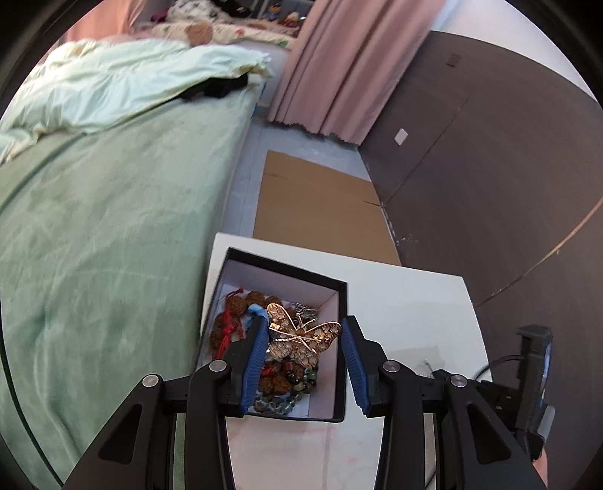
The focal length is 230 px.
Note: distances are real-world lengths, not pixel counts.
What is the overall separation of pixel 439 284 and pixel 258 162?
3.393 feet

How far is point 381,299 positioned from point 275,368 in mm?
177

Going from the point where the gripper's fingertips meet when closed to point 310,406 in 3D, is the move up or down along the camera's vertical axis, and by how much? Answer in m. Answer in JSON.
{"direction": "down", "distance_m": 0.093}

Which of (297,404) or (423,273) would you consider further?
(423,273)

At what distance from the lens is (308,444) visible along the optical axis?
0.159m

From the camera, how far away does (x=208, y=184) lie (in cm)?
29.3

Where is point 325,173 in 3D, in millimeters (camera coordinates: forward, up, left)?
(1246, 504, -126)

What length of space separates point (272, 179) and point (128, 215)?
2.977 ft

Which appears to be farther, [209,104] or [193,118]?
[209,104]

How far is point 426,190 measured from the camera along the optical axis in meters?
0.933

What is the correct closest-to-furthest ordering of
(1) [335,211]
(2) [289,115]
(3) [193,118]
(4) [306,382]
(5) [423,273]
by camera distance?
1. (4) [306,382]
2. (5) [423,273]
3. (3) [193,118]
4. (1) [335,211]
5. (2) [289,115]

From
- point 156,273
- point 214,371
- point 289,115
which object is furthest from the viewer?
point 289,115

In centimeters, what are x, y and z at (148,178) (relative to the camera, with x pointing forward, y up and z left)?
(25.2, 11.5, 21.3)

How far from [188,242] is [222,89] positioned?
1.589 feet

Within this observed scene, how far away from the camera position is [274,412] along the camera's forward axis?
14.0cm

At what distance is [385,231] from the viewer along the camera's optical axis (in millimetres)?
1135

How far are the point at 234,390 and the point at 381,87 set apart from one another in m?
1.660

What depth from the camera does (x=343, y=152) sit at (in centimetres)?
150.6

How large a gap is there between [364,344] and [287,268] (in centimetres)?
11.4

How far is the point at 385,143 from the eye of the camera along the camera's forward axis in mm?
1279

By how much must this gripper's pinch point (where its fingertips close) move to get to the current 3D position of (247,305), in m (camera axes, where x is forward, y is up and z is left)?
(0.063, -0.003, 0.048)

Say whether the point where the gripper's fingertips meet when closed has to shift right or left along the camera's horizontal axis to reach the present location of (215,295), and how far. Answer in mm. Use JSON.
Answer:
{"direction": "left", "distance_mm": 62}

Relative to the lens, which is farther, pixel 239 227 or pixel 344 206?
pixel 344 206

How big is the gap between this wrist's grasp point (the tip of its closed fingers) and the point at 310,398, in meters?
0.103

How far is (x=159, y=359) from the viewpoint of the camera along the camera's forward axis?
15.8cm

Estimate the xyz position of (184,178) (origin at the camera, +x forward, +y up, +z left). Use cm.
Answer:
(27.5, 11.5, 16.4)

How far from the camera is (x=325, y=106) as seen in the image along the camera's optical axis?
48.82 inches
